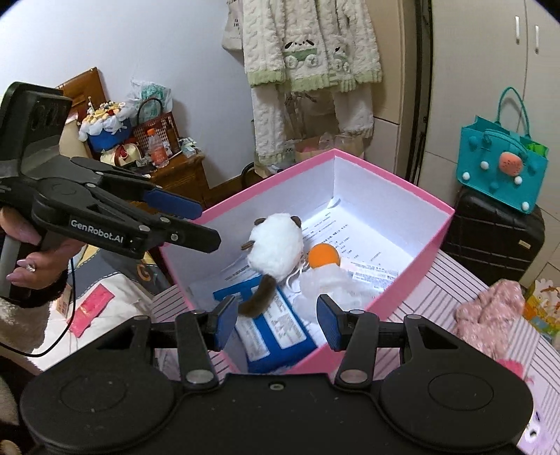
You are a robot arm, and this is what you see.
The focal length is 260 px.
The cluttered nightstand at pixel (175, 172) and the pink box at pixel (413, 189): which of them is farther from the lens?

The cluttered nightstand

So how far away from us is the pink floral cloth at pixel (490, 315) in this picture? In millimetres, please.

208 mm

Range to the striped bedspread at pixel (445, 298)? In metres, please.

0.298 m

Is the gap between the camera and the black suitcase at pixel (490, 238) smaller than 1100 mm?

Yep

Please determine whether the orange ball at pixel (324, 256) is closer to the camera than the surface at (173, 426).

Nope

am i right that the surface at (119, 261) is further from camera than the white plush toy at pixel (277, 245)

Yep

